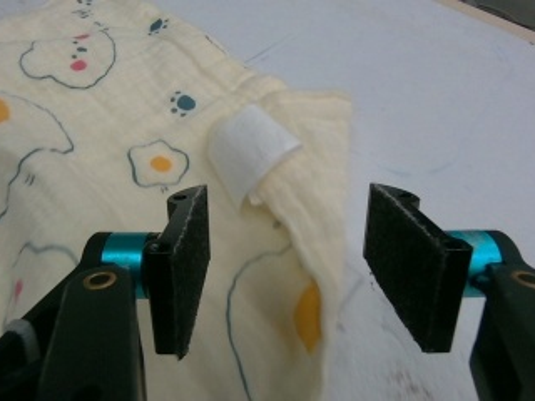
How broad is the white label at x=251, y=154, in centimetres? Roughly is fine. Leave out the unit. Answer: 4
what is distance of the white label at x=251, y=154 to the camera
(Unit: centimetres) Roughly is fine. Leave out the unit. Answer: 17
